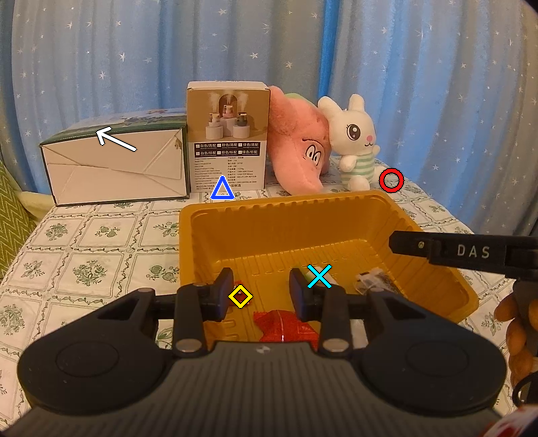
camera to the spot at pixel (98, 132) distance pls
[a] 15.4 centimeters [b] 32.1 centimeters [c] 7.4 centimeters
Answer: b
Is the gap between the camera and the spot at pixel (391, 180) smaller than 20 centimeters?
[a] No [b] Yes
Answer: a
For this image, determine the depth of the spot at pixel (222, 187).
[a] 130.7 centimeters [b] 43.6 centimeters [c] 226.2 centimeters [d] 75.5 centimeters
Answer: b
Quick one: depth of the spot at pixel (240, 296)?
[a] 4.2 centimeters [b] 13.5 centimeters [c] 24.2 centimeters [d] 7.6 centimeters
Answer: c
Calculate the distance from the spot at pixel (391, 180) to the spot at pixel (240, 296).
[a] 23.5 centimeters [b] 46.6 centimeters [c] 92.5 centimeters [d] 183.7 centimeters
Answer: b
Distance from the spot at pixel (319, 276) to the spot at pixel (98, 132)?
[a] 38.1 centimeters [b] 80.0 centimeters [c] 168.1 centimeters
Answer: a
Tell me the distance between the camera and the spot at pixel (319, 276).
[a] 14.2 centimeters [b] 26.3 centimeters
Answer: b
